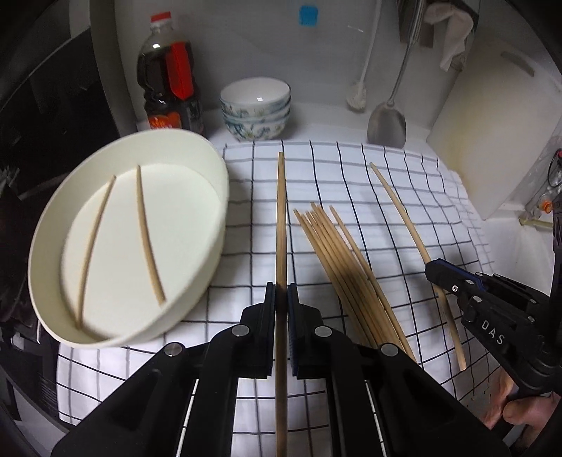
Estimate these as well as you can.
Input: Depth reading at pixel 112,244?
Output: Roughly 8.1 inches
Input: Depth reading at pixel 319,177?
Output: Roughly 12.5 inches
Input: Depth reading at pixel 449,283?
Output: Roughly 5.1 inches
